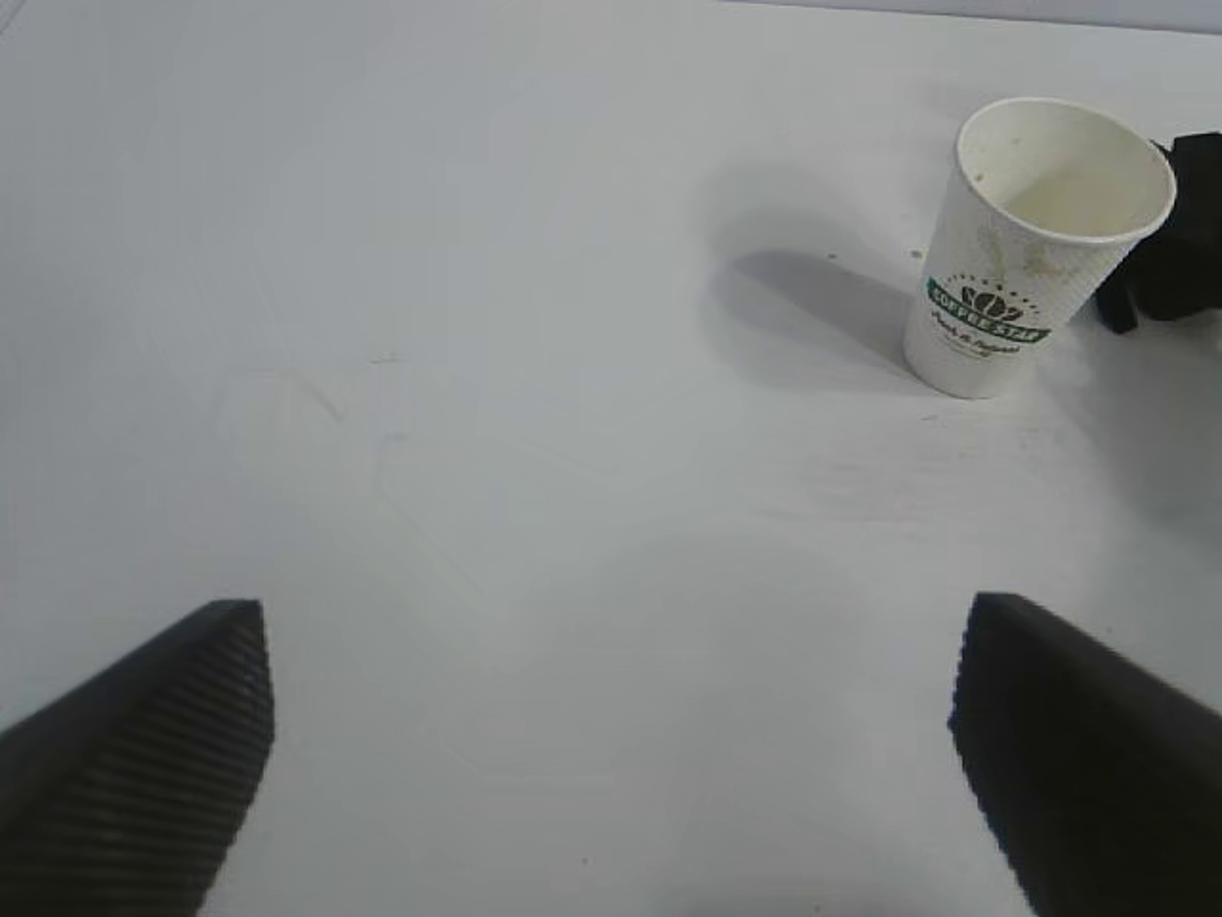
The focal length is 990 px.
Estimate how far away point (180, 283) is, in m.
0.484
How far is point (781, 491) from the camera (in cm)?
43.3
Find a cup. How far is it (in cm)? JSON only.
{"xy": [1054, 190], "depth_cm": 44.9}
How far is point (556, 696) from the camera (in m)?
0.373
